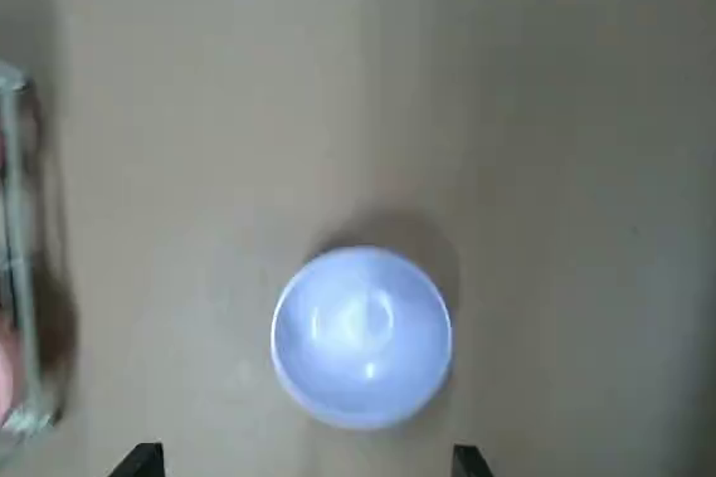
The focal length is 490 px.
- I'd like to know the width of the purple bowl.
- Around 142 millimeters
